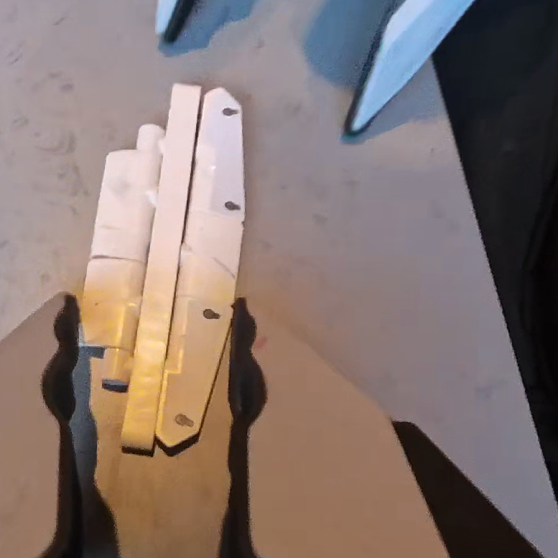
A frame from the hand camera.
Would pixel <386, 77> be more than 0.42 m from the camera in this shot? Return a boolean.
False

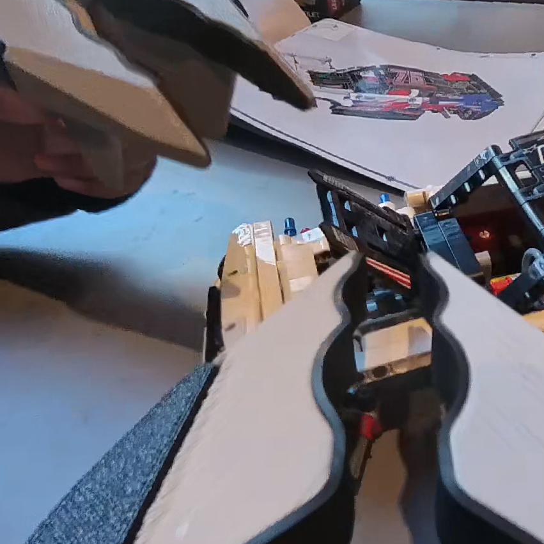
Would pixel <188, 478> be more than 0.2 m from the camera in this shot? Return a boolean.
False

